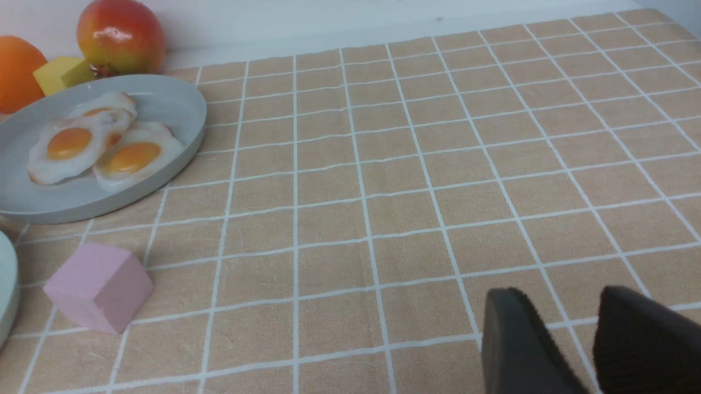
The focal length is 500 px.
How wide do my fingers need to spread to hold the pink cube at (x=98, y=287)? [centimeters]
Something like 4.8 centimeters.
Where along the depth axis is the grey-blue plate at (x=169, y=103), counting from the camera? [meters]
I'd say 0.451 meters.
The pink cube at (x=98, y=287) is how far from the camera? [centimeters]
About 26.3 centimeters from the camera.
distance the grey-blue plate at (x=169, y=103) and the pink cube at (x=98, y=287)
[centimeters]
About 23.5 centimeters, straight-line.
